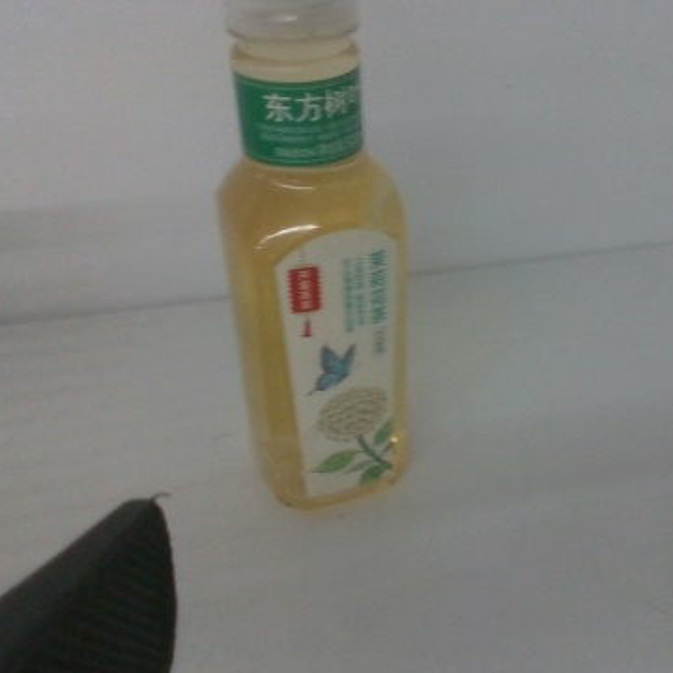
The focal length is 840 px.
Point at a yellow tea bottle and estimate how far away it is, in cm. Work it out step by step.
Position in the image: (313, 215)
Edges: (226, 260), (403, 234)
Apparent span = √((403 - 226)² + (260 - 234)²) = 179 px
Real span ≈ 6.2 cm
Depth = focal length × real span / apparent span = 840 × 6.2 / 179 = 29.1 cm
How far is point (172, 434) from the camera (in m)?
0.391
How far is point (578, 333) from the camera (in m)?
0.451
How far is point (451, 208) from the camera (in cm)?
48.0
